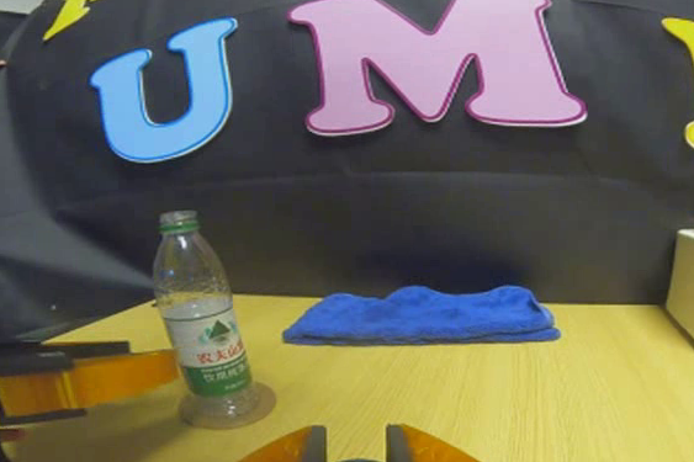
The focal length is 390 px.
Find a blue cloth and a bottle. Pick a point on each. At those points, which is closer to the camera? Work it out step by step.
Blue cloth: pixel (414, 318), depth ~ 53.8 cm
Bottle: pixel (228, 401), depth ~ 35.6 cm
Compare the depths: 35.6 < 53.8
Answer: bottle
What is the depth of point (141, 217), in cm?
69.4
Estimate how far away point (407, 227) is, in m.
0.58
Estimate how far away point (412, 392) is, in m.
0.39
